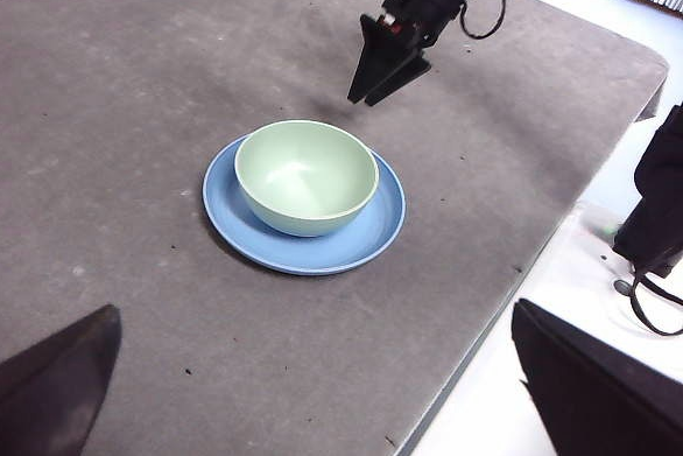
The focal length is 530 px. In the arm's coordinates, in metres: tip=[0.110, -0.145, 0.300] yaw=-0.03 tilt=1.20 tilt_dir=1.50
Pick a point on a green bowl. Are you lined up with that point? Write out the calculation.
Green bowl: at (308, 176)
Where the gripper would land if lowered vertically: below the picture
Offset right in the picture ≈ 0.011 m
Offset up in the picture ≈ 0.356 m
Picture right, in the arm's axes = (cos(yaw), sin(yaw)) = (cos(-0.03), sin(-0.03)) = (1.000, -0.030)
Picture up, in the arm's axes = (-sin(yaw), cos(yaw)) = (0.030, 1.000)
Move = offset right × picture right + offset up × picture up = 0.011 × (1.000, -0.030) + 0.356 × (0.030, 1.000) = (0.022, 0.356) m
Goal = tip + move = (0.110, -0.145) + (0.022, 0.356) = (0.132, 0.211) m
Length of the move = √(0.022² + 0.356²) = 0.357 m
Lined up (within 0.02 m)? 0.357 ≥ 0.02, so no
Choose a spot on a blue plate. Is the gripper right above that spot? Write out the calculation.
Blue plate: at (337, 252)
Where the gripper would land if lowered vertically: below the picture
Offset right in the picture ≈ 0.041 m
Offset up in the picture ≈ 0.259 m
Picture right, in the arm's axes = (cos(yaw), sin(yaw)) = (cos(-0.03), sin(-0.03)) = (1.000, -0.030)
Picture up, in the arm's axes = (-sin(yaw), cos(yaw)) = (0.030, 1.000)
Move = offset right × picture right + offset up × picture up = 0.041 × (1.000, -0.030) + 0.259 × (0.030, 1.000) = (0.049, 0.258) m
Goal = tip + move = (0.110, -0.145) + (0.049, 0.258) = (0.159, 0.113) m
Length of the move = √(0.049² + 0.258²) = 0.263 m
Lined up (within 0.02 m)? 0.263 ≥ 0.02, so no
